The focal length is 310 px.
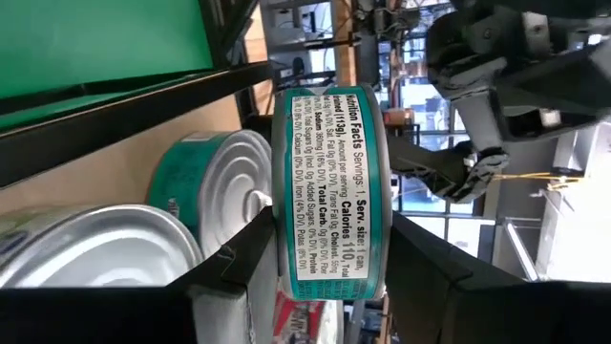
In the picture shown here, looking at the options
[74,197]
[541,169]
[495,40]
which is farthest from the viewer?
[541,169]

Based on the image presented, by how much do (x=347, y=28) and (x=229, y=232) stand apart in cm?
135.6

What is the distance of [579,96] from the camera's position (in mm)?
154

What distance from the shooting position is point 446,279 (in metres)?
0.061

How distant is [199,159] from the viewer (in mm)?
154

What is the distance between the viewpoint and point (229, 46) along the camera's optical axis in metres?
0.424

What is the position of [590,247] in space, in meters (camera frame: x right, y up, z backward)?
(3.097, -0.852, -3.324)

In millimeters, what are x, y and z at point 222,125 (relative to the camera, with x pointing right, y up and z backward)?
(-55, 30, -213)

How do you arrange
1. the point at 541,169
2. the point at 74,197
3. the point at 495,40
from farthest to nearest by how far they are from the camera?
the point at 541,169 → the point at 495,40 → the point at 74,197

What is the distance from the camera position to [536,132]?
23.0cm

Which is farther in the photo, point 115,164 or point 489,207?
point 489,207

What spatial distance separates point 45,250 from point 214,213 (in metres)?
0.072

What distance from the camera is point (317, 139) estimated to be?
91 millimetres

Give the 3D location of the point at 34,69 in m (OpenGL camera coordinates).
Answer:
(-0.202, 0.075, -0.231)

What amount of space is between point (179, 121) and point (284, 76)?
2.186 meters

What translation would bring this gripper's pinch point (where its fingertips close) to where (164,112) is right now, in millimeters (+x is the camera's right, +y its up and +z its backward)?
(-62, 40, -6)

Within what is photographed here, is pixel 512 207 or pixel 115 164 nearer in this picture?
pixel 115 164

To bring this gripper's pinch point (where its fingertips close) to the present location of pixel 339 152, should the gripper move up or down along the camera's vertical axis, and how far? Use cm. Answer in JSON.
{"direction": "up", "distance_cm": 2.3}

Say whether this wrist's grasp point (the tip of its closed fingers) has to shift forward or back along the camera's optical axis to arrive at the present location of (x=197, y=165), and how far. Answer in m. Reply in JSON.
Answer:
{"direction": "forward", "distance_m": 0.041}

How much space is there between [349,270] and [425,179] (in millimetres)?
431

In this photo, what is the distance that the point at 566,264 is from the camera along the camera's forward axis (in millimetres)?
3529

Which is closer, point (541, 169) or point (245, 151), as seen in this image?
point (245, 151)

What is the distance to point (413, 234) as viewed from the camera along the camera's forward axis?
0.081 metres

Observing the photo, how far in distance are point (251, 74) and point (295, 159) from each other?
105 mm

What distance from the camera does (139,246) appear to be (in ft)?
0.355

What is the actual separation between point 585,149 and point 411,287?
4.542 m

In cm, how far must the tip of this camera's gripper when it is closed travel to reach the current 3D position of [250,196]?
8.0
